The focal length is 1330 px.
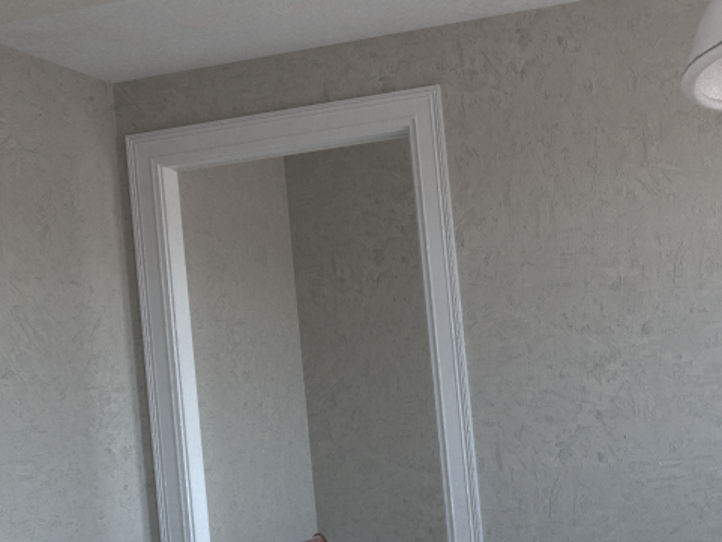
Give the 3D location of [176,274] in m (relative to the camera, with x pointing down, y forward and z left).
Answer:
(0.02, 7.96, 1.07)

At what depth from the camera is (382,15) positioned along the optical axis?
7128 mm

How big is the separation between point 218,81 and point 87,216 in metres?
1.08

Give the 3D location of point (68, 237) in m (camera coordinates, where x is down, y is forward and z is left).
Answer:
(-0.17, 7.49, 1.59)

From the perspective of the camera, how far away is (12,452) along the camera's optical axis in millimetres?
6784

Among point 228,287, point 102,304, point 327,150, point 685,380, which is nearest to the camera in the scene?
point 685,380

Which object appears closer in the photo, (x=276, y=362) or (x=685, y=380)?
(x=685, y=380)

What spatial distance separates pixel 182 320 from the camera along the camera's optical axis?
7.95 metres

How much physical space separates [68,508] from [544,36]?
3562mm

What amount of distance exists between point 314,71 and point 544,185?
150cm

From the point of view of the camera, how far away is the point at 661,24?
6.94 metres

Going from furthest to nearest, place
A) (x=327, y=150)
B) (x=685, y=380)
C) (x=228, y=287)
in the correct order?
(x=327, y=150)
(x=228, y=287)
(x=685, y=380)

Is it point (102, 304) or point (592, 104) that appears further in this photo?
point (102, 304)

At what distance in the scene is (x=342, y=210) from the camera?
1009cm

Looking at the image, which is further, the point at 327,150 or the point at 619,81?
the point at 327,150

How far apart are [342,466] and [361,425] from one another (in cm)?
34

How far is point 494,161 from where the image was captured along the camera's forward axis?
7.22m

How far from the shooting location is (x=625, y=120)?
22.9 ft

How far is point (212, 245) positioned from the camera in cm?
905

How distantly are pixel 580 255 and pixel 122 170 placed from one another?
281 centimetres

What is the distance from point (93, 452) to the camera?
7.44 metres

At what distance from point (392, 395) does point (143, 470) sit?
2.49 meters

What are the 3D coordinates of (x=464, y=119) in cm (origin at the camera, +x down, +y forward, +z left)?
(-83, 730, -57)
